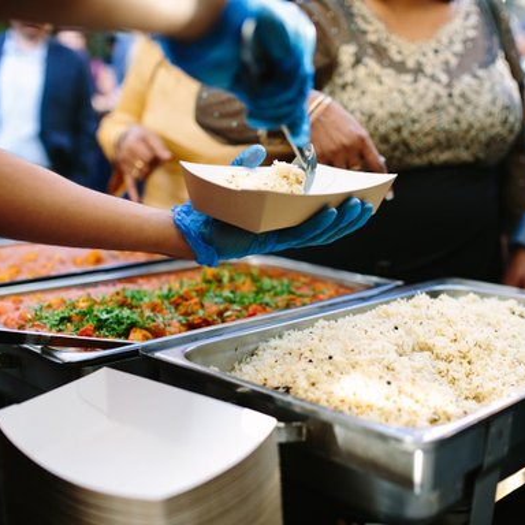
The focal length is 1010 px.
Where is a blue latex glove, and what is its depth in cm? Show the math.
Location: (250, 244)
Edges: (182, 233), (372, 213)
Span in the image = √((372 − 182)² + (233 − 213)²) = 191 px
Actual span ≈ 21.4 cm
Depth = focal length × actual span ÷ span in the image = 1010 × 21.4 ÷ 191 = 113.2 cm
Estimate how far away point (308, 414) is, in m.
0.89
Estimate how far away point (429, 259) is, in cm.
169.6
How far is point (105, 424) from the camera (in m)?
0.89
